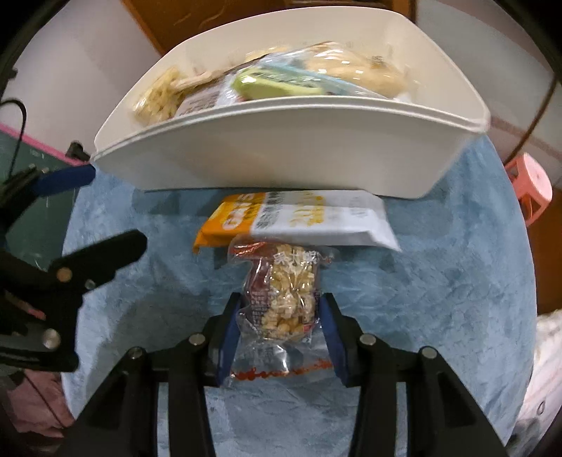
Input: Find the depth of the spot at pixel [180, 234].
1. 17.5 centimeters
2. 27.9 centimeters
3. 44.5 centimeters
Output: 1. 17.5 centimeters
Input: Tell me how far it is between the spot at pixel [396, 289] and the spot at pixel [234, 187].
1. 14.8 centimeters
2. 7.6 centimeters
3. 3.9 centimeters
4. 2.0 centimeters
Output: 1. 14.8 centimeters
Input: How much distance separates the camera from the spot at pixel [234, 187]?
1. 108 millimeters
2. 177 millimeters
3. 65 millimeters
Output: 2. 177 millimeters
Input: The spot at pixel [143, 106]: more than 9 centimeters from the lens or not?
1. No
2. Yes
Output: 2. Yes
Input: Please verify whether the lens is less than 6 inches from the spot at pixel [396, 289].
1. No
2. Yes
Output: 2. Yes
